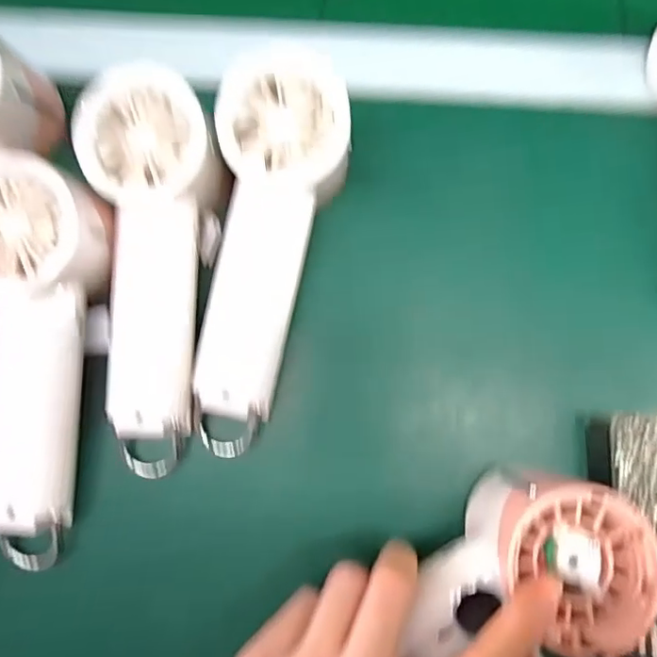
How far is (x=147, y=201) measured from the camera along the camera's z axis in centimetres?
25.9

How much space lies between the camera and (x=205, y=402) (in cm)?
26.8

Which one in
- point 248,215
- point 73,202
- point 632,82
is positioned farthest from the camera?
point 632,82

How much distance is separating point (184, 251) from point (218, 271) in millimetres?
21

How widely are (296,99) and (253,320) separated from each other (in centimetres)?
10.9

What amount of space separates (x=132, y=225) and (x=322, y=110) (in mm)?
109

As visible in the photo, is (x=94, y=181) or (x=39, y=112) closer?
(x=94, y=181)

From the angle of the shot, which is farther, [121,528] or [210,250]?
[121,528]

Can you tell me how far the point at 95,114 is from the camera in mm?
246

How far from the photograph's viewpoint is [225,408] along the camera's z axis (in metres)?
0.27

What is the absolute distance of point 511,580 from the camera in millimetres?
223

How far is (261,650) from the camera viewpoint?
0.729 ft

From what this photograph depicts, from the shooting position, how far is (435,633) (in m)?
0.24

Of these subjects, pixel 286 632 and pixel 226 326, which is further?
pixel 226 326

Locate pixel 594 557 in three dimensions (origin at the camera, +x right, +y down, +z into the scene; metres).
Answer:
(0.110, 0.095, 0.236)

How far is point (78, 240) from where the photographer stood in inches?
9.55

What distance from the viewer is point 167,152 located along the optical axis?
255mm

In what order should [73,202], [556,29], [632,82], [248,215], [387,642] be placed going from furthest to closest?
[556,29]
[632,82]
[248,215]
[73,202]
[387,642]

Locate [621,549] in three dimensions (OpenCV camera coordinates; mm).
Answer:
(123, 92, 238)

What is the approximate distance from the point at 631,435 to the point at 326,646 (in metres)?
0.17

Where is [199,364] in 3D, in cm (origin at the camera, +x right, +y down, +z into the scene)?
(-6.5, 1.7, 27.2)

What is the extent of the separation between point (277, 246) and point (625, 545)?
0.663ft

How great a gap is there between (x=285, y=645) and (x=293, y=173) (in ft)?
0.66
